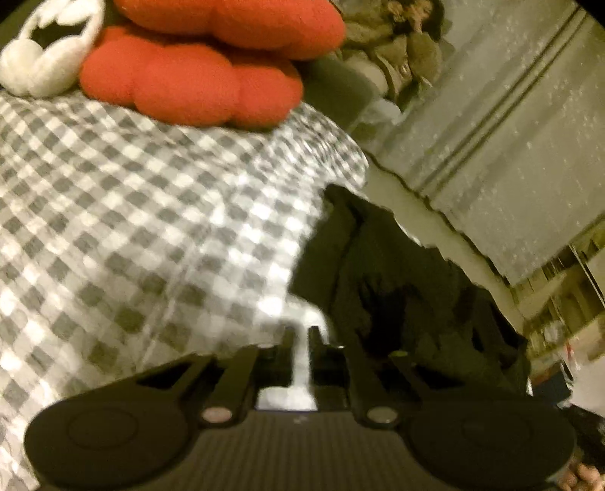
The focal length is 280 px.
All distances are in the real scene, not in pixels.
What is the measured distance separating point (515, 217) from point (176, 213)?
2056 millimetres

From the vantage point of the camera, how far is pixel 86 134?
0.197m

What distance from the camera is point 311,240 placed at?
24.1 centimetres

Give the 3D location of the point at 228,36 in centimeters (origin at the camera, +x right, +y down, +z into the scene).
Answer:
(-7.8, -25.7, 22.9)

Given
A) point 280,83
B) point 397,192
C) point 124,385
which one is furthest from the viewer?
point 397,192

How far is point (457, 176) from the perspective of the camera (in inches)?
59.03

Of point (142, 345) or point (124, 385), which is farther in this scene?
point (142, 345)

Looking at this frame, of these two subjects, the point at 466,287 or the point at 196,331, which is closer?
the point at 196,331

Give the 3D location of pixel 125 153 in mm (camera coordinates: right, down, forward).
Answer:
(-163, -107, 215)

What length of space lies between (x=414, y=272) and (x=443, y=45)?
4.562ft

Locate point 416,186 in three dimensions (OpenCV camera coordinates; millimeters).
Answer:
(757, -521, 1670)

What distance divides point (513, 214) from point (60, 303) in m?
2.139

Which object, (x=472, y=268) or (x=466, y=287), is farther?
(x=472, y=268)

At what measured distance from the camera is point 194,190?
23.1cm

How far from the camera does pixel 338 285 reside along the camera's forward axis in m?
0.223

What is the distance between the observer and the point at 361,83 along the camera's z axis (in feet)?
1.459

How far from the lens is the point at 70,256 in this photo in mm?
146

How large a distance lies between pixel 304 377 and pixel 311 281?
3.00 inches

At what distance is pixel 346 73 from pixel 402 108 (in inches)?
35.35

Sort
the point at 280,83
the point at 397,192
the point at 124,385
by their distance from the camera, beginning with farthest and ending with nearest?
the point at 397,192
the point at 280,83
the point at 124,385

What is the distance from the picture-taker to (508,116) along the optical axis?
1.146 metres

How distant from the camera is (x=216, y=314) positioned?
168 mm

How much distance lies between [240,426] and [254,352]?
0.041 metres
